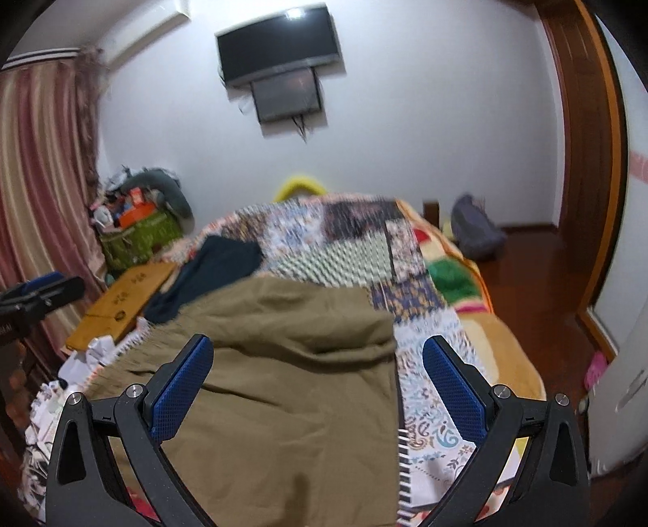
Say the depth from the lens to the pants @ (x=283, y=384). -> Around 10.3 in.
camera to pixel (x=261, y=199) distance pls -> Around 63.9 in.
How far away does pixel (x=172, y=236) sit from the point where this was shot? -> Around 64.2 in.
